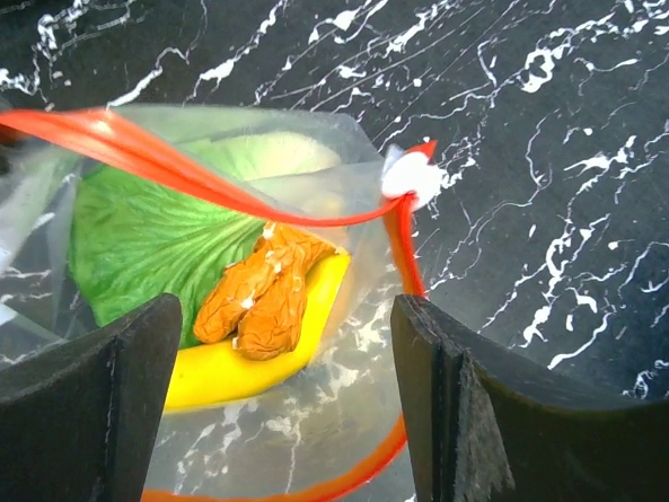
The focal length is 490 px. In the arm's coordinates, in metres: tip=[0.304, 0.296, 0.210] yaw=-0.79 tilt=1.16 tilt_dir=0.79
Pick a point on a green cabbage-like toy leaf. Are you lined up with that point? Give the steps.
Green cabbage-like toy leaf: pixel (157, 241)
Spot straight below the gripper: (300, 351)
Offset right in the image ≈ -0.079 m
Offset up in the image ≈ 0.055 m
Image right, in the arm's axes = (cos(yaw), sin(yaw)) = (cos(-0.79), sin(-0.79)) = (0.704, -0.710)
Image up, in the arm's axes = (-sin(yaw), cos(yaw)) = (0.710, 0.704)
Move = offset right × image right + offset up × image up = -0.079 × (0.704, -0.710) + 0.055 × (0.710, 0.704) = (-0.017, 0.095) m
Goal = tip + move = (0.304, 0.296) + (-0.017, 0.095) = (0.287, 0.391) m
Length of the move = √((-0.017)² + 0.095²) = 0.097 m
Lined up (within 0.02 m)? 0.097 ≥ 0.02, so no
